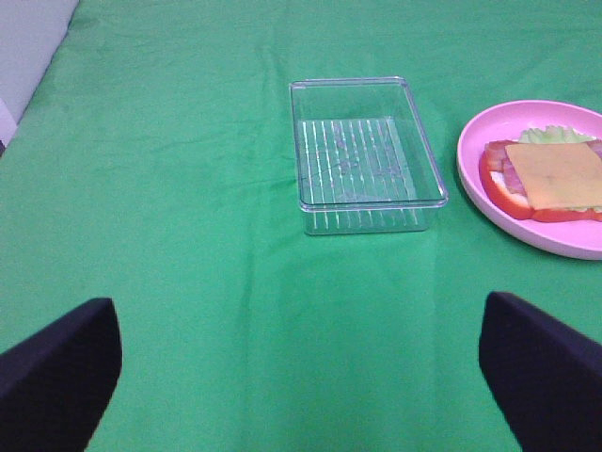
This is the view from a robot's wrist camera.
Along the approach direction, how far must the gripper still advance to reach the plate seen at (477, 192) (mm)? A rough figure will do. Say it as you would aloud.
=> three hundred seventeen millimetres
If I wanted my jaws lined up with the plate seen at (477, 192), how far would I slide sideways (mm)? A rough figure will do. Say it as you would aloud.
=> one hundred seventy-five millimetres right
